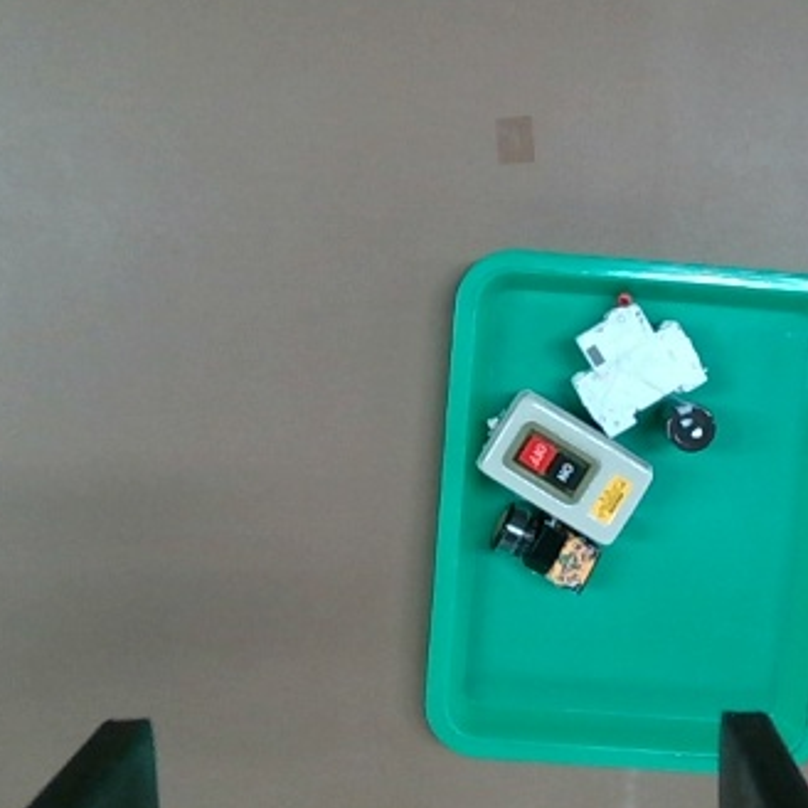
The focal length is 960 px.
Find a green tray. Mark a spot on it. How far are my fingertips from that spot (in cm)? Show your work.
Where the fingertips would meet: pixel (443, 733), depth: about 16.4 cm
Green tray: pixel (700, 619), depth: about 64.4 cm
Ahead = object depth - fingertip depth = 64.4 - 16.4 = 48.0 cm
Right of the fingertips: about 14.4 cm
Down from the fingertips: about 10.4 cm
Total distance = sqrt(ahead^2 + right^2 + down^2) = sqrt(48.0^2 + 14.4^2 + 10.4^2) = 51.2 cm
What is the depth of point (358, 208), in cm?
62.4
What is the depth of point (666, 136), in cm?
62.6
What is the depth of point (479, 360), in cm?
61.5
